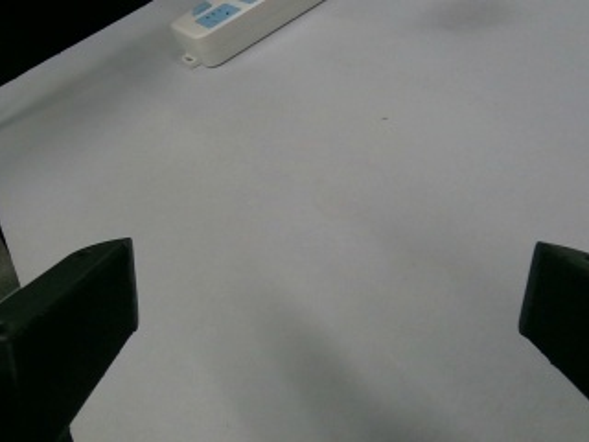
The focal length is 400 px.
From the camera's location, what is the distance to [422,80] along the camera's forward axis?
0.817 feet

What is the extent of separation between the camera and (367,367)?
0.490ft

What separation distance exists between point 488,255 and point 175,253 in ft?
0.501

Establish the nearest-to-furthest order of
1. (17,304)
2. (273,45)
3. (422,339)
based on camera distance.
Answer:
(17,304), (422,339), (273,45)

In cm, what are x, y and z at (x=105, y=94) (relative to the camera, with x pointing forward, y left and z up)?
(37.6, 18.0, 12.0)

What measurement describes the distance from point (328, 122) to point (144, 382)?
17.5cm

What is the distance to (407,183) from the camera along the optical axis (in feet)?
0.656

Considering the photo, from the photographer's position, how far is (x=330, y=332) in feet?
0.533

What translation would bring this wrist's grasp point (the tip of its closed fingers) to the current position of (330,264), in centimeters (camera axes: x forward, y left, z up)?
(7.0, -1.0, -1.3)

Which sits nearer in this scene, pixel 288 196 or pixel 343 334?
pixel 343 334

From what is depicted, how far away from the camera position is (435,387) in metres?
0.139

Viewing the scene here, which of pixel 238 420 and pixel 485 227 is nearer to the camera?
pixel 238 420

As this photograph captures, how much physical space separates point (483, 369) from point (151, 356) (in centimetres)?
13.6

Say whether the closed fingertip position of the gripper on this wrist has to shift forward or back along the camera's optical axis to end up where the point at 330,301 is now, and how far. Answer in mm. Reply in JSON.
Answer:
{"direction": "forward", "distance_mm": 59}

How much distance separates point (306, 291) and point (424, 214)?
65 mm

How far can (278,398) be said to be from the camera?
152 millimetres

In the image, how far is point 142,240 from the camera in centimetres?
23.0

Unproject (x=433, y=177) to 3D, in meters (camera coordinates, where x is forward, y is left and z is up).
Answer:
(0.197, -0.068, 0.021)

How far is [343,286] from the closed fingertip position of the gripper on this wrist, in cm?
6.7

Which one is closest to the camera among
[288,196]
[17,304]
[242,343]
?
[17,304]

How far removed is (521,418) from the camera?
0.126 meters

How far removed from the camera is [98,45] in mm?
476

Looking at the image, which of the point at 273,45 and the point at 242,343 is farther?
the point at 273,45

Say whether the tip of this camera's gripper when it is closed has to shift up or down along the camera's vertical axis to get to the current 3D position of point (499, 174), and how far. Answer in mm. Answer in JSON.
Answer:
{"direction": "up", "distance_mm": 28}

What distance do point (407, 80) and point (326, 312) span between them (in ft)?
0.538

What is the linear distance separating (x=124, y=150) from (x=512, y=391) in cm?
28.5

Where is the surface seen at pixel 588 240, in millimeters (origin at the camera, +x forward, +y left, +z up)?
(155, -113, -7)
